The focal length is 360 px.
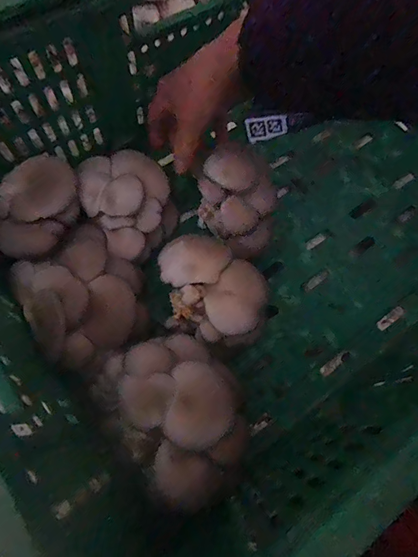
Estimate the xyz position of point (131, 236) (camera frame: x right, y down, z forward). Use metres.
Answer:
(-0.081, -0.044, 0.378)

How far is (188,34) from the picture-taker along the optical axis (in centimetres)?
35.6

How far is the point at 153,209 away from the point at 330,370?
0.258m

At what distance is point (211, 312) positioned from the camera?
32.6 cm

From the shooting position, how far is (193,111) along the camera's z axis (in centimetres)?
34.8

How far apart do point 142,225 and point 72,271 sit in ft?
0.301

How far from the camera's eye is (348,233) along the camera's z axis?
45.1cm

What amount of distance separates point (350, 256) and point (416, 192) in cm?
14.4

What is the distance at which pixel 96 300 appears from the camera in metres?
0.317

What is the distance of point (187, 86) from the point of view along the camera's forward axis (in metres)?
0.336

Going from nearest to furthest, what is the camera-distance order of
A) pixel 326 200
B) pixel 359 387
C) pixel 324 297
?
pixel 359 387 < pixel 324 297 < pixel 326 200

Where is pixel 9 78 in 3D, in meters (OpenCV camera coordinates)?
(-0.163, -0.163, 0.293)

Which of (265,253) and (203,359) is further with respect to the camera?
(265,253)

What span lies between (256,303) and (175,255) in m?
0.089

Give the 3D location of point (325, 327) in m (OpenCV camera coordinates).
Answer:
(0.131, 0.055, 0.406)

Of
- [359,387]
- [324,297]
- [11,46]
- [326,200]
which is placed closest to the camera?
[11,46]

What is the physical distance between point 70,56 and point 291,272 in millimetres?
306

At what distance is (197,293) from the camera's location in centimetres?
33.0

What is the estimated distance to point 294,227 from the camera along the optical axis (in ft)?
1.465

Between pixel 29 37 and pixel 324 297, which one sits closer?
pixel 29 37

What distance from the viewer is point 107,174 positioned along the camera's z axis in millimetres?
386

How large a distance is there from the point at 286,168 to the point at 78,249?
0.938ft

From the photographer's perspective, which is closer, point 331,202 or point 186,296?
point 186,296
